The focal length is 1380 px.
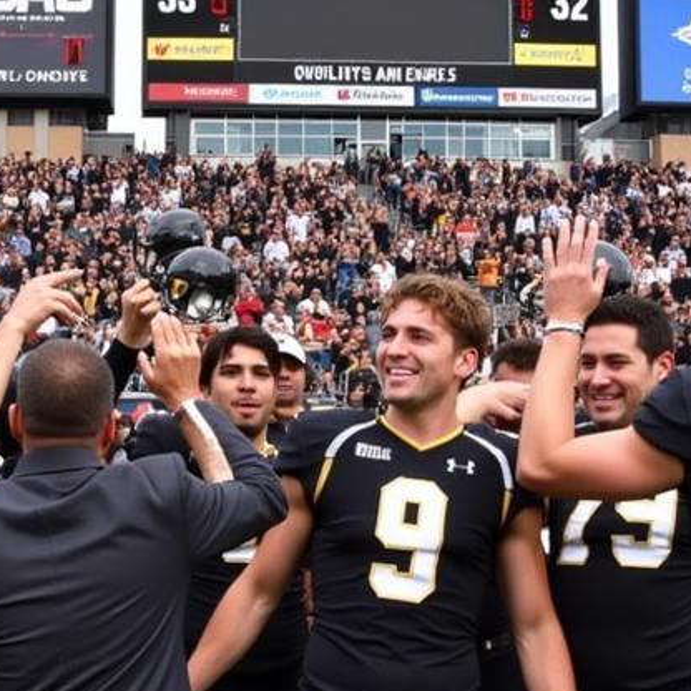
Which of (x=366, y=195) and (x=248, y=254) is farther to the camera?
(x=366, y=195)

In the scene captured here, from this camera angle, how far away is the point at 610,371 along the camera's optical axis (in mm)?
4169

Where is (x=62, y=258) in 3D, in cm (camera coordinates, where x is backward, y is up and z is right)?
(-2393, 149, -488)

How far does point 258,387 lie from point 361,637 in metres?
1.27

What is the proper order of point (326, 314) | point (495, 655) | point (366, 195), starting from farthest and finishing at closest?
point (366, 195) > point (326, 314) > point (495, 655)

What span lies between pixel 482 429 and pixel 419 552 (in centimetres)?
44

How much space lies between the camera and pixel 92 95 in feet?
110

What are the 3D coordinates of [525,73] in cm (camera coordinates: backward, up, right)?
(-3374, 623, 415)

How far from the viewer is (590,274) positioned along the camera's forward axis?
10.7 ft

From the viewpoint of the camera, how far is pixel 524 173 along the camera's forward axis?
103 feet

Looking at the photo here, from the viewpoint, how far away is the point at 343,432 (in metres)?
3.63

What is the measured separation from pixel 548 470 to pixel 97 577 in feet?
3.28

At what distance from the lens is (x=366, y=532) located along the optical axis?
11.4 ft

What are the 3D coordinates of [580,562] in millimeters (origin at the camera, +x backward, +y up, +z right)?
(-3966, -621, 672)

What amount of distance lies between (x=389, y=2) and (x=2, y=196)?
11515 mm

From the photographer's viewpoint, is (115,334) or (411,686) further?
(115,334)

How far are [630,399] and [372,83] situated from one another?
99.0 ft

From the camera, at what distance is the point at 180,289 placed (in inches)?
173

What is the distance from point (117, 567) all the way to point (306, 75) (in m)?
31.2

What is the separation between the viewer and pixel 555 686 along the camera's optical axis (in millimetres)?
3539

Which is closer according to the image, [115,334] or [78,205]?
[115,334]

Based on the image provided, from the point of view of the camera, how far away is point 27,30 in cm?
3343

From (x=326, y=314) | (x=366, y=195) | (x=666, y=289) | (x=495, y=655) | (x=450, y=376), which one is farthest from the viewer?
(x=366, y=195)
